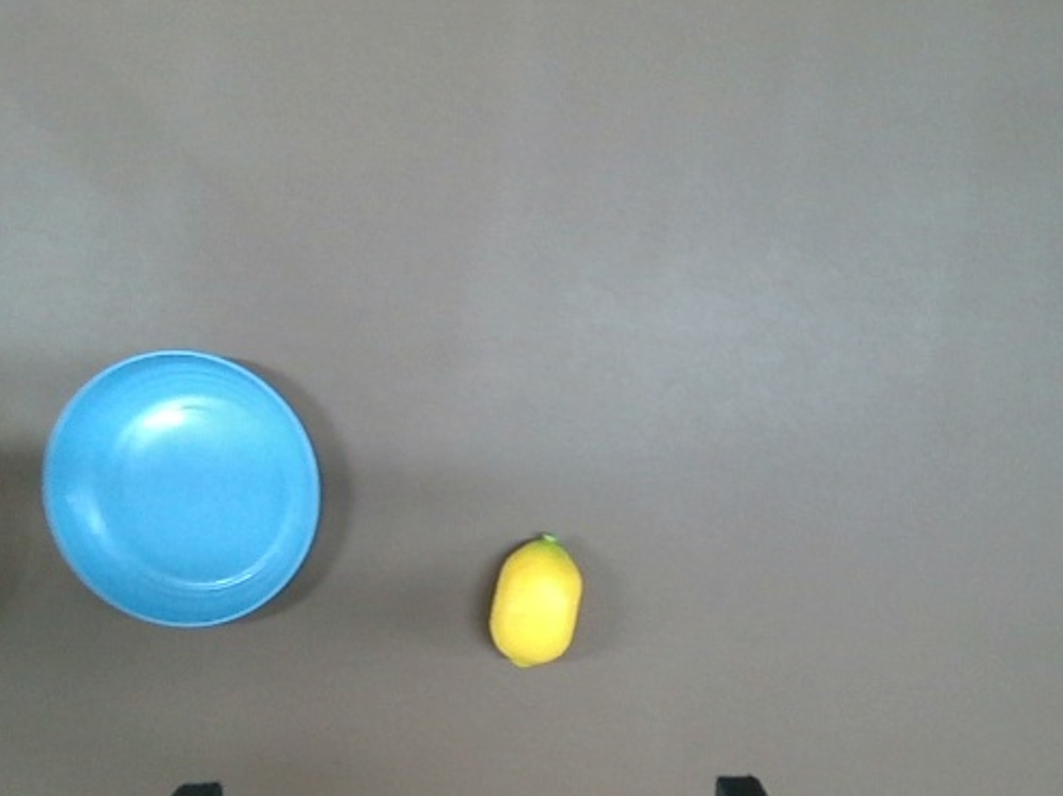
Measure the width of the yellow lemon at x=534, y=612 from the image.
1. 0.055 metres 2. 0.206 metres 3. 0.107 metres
1

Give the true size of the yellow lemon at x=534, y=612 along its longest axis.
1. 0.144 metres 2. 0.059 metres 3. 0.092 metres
3

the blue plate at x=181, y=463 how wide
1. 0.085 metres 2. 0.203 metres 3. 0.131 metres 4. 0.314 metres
2

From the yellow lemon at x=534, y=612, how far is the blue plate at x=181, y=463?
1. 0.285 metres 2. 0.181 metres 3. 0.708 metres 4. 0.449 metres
1

